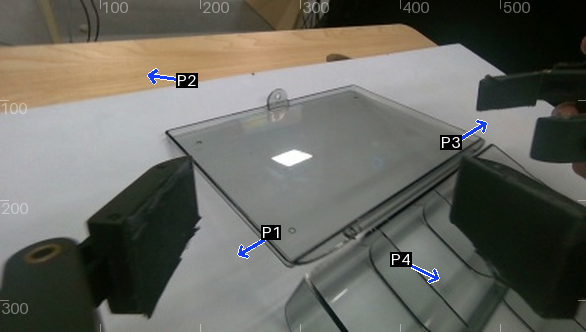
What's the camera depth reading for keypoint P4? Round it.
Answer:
18 cm
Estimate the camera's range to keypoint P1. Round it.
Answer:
15 cm
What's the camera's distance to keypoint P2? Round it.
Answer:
26 cm
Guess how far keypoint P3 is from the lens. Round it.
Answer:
33 cm
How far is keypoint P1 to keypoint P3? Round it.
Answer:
31 cm
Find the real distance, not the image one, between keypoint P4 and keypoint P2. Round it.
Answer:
27 cm
